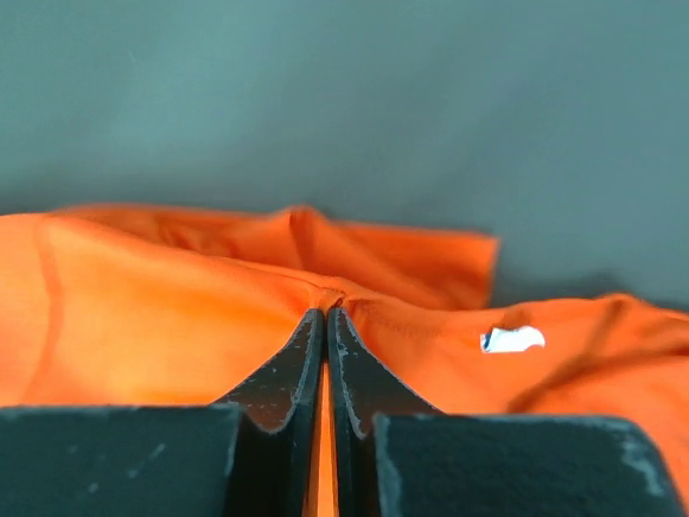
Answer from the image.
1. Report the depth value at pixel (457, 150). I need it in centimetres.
21.8 cm
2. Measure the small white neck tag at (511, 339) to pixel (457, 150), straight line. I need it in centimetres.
9.2 cm
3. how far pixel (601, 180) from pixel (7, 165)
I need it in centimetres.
29.7 cm
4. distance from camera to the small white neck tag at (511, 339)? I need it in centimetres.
21.6 cm
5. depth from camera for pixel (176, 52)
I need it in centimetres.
21.9 cm
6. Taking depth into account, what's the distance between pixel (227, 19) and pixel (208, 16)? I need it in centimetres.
0.9 cm
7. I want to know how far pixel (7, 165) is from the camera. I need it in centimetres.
23.7 cm
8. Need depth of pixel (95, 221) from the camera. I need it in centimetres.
21.5 cm
